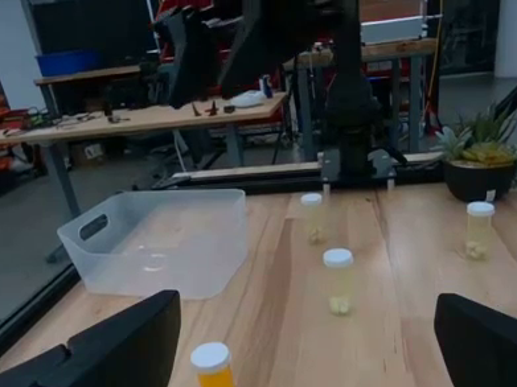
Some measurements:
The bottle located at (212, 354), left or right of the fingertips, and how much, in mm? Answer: Should be 55 mm left.
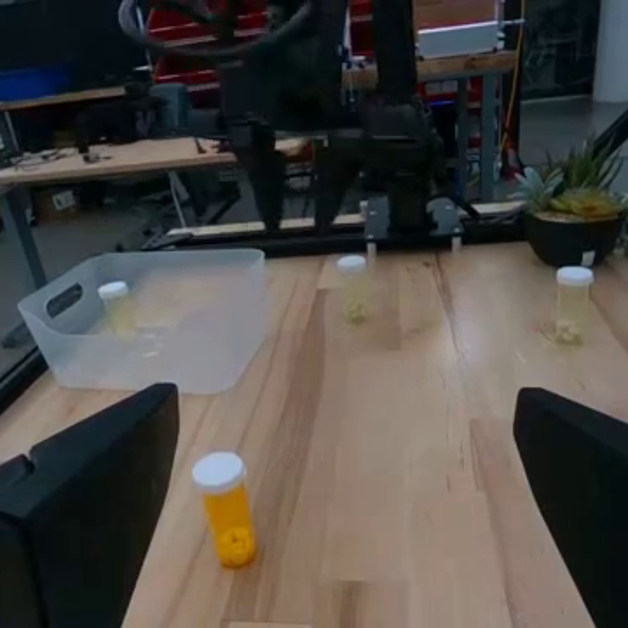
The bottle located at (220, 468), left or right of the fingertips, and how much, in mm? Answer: Should be 55 mm left.
